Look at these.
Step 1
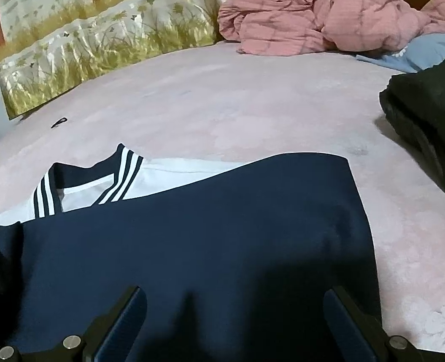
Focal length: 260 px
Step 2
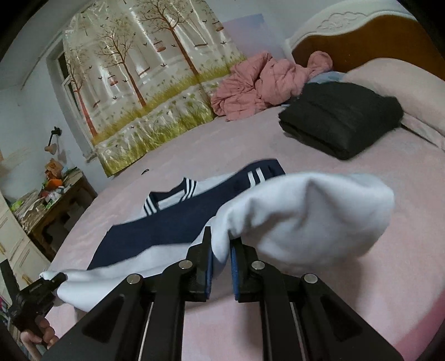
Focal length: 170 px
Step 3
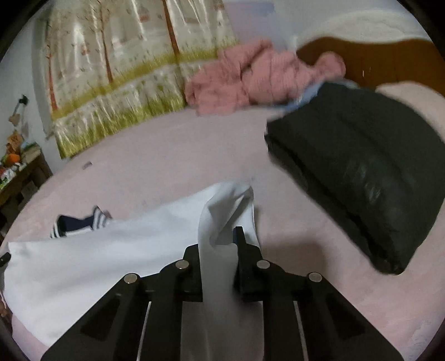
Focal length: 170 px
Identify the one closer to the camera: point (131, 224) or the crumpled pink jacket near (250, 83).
point (131, 224)

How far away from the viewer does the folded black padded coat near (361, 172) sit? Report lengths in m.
0.115

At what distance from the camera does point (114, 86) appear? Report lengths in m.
0.838

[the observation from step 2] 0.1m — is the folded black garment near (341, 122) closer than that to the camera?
no

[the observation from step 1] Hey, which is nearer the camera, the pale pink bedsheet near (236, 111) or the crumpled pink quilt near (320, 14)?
pale pink bedsheet

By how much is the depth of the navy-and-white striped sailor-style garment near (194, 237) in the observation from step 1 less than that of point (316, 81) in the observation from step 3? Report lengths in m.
0.330

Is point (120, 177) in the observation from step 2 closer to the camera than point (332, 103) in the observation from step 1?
no

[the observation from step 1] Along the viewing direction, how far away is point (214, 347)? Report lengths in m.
0.120

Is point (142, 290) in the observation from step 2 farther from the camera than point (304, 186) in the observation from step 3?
no

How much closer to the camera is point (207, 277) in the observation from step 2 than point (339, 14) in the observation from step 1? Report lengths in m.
0.460

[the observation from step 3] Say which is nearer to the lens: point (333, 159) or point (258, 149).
point (333, 159)

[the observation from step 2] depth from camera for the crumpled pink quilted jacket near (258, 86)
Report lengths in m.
0.854

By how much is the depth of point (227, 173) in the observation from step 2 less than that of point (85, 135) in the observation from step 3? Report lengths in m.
0.447

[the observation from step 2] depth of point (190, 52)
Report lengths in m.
1.007

